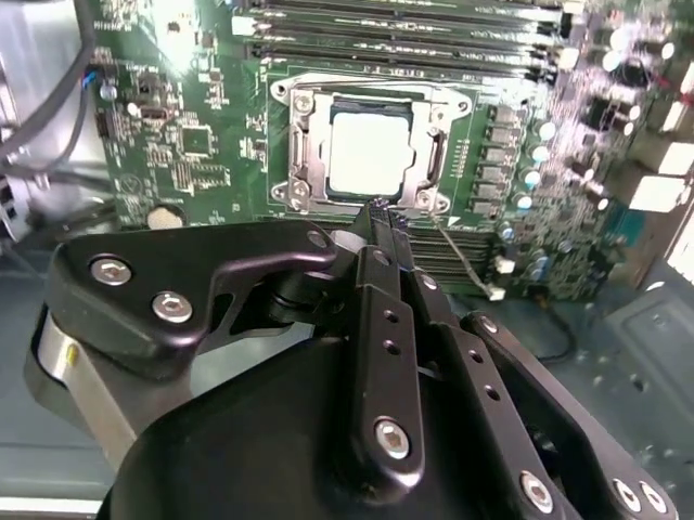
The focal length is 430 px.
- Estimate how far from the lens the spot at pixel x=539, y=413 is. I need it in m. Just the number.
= 0.095
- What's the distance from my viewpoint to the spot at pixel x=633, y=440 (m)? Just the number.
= 0.195
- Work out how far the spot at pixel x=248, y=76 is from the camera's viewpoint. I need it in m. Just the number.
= 0.214
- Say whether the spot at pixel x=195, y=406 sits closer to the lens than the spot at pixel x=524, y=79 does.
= Yes
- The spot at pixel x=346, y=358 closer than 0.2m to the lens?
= Yes
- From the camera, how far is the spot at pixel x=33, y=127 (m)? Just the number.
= 0.174
